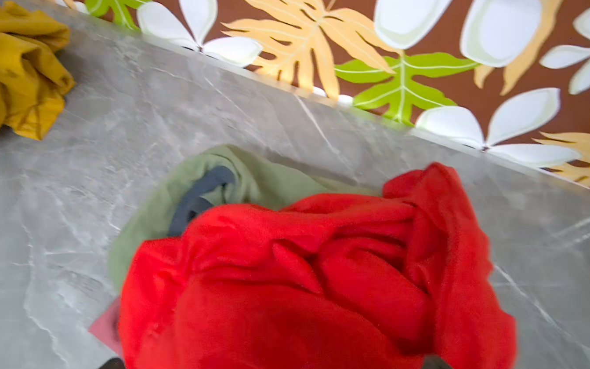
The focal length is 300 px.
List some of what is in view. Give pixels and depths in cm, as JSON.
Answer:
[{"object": "red cloth", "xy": [284, 308], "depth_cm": 15.5}, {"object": "green cloth", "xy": [262, 180], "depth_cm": 25.0}]

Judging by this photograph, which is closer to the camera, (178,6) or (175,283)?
(175,283)

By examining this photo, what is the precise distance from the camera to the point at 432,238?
19.2cm

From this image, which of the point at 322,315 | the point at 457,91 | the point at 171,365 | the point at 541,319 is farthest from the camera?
the point at 457,91

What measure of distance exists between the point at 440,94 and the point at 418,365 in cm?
41.8

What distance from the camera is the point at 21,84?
1.121 ft

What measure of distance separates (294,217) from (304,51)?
14.54 inches

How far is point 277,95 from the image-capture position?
1.564ft

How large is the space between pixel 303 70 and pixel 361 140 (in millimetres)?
149

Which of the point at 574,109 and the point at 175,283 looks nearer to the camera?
the point at 175,283

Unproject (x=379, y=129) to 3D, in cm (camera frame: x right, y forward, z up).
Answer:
(12.8, 47.6, 7.8)

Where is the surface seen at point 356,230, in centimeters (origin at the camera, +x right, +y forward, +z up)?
(3.8, 19.2, -2.8)

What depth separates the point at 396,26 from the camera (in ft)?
1.369

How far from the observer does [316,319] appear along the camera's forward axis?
0.149 metres

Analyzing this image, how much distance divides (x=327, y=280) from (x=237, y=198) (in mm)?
101

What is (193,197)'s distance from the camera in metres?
0.265

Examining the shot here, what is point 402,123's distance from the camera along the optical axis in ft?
1.707

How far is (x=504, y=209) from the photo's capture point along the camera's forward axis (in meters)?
0.435
